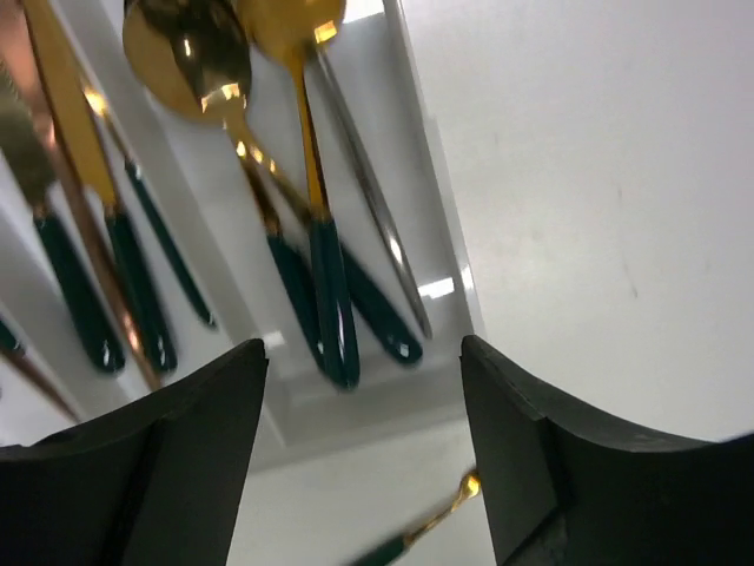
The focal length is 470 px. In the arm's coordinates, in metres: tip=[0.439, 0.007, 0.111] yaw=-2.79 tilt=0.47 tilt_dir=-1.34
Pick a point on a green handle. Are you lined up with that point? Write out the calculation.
Green handle: pixel (169, 247)
Spot straight below the gripper: (358, 267)
Offset right in the picture: about -0.082 m
Offset up in the picture: about 0.014 m
Picture right, in the arm's axes = (cos(yaw), sin(yaw)) = (cos(-2.79), sin(-2.79)) = (-0.939, -0.344)
Picture up, in the arm's axes = (-sin(yaw), cos(yaw)) = (0.344, -0.939)
Move = offset right * picture right + offset up * picture up = -0.082 * (-0.939, -0.344) + 0.014 * (0.344, -0.939) = (0.082, 0.015) m
Goal = tip + move = (0.439, 0.007) + (0.082, 0.015) = (0.521, 0.022) m
Distance to move = sqrt(0.082^2 + 0.015^2) = 0.083 m
Lined up (within 0.02 m)? 0.083 >= 0.02, so no
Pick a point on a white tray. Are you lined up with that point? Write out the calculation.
White tray: pixel (186, 159)
Spot straight below the gripper: (358, 267)
Offset right in the picture: about -0.069 m
Offset up in the picture: about 0.050 m
Picture right, in the arm's axes = (cos(yaw), sin(yaw)) = (cos(-2.79), sin(-2.79)) = (-0.939, -0.344)
Picture up, in the arm's axes = (-sin(yaw), cos(yaw)) = (0.344, -0.939)
Move = offset right * picture right + offset up * picture up = -0.069 * (-0.939, -0.344) + 0.050 * (0.344, -0.939) = (0.082, -0.023) m
Goal = tip + move = (0.439, 0.007) + (0.082, -0.023) = (0.521, -0.016) m
Distance to move = sqrt(0.082^2 + (-0.023)^2) = 0.085 m
Lined up (within 0.02 m)? 0.085 >= 0.02, so no
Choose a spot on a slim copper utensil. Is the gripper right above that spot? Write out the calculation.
Slim copper utensil: pixel (55, 135)
Spot straight below the gripper: (358, 267)
Offset right in the picture: about -0.117 m
Offset up in the picture: about 0.061 m
Picture right, in the arm's axes = (cos(yaw), sin(yaw)) = (cos(-2.79), sin(-2.79)) = (-0.939, -0.344)
Picture up, in the arm's axes = (-sin(yaw), cos(yaw)) = (0.344, -0.939)
Move = offset right * picture right + offset up * picture up = -0.117 * (-0.939, -0.344) + 0.061 * (0.344, -0.939) = (0.131, -0.017) m
Goal = tip + move = (0.439, 0.007) + (0.131, -0.017) = (0.570, -0.010) m
Distance to move = sqrt(0.131^2 + (-0.017)^2) = 0.132 m
Lined up (within 0.02 m)? 0.132 >= 0.02, so no
